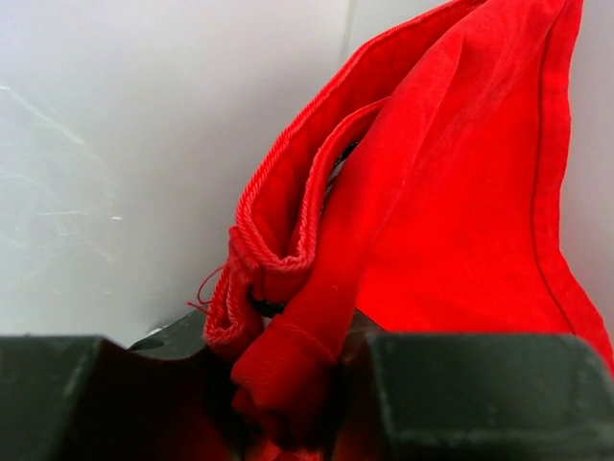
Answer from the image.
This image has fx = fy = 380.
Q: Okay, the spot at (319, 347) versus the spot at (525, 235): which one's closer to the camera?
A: the spot at (319, 347)
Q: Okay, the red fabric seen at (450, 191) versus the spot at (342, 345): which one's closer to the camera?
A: the spot at (342, 345)
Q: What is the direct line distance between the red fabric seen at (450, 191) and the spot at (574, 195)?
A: 7.1cm
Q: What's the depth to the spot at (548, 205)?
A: 21.9cm
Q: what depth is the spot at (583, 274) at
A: 22.4cm
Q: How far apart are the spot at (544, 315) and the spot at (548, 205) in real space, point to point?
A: 6.8cm
